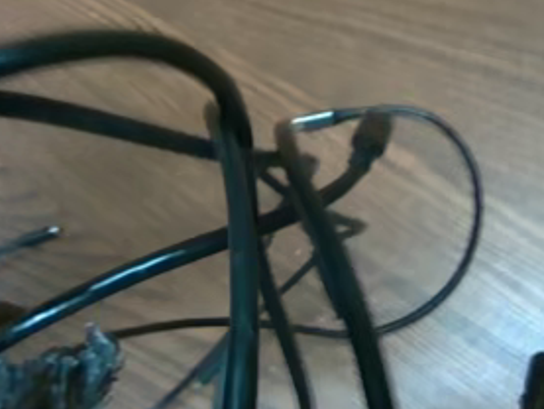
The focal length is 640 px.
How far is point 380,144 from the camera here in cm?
42.1

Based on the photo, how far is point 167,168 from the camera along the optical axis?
464 mm

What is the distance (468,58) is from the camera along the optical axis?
0.42 meters

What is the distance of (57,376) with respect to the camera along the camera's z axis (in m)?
0.09

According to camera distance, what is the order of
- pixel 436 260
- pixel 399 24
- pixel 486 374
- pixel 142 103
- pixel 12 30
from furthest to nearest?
pixel 12 30, pixel 142 103, pixel 399 24, pixel 436 260, pixel 486 374

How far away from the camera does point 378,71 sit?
0.44m

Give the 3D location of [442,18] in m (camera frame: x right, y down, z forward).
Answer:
(0.121, -0.131, 0.434)

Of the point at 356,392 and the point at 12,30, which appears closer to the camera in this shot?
the point at 356,392

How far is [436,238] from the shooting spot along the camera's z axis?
39.3cm

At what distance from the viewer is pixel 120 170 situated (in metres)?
0.48

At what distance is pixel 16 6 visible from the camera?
55.8cm

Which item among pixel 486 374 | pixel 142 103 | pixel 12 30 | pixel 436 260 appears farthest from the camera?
pixel 12 30

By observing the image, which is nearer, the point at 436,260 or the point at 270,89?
the point at 436,260

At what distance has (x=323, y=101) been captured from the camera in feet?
1.45

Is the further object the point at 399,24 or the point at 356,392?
the point at 399,24

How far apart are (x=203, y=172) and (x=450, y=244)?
0.583 ft

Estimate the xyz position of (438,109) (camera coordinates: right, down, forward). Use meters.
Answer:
(0.112, -0.064, 0.416)

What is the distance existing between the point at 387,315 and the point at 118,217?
0.20 meters

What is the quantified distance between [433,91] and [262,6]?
0.499ft

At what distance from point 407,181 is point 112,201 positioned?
0.21 metres

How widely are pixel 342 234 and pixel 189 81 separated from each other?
171 millimetres

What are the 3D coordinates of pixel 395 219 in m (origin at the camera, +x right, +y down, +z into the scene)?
(0.079, 0.009, 0.404)

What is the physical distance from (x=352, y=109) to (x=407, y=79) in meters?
0.04
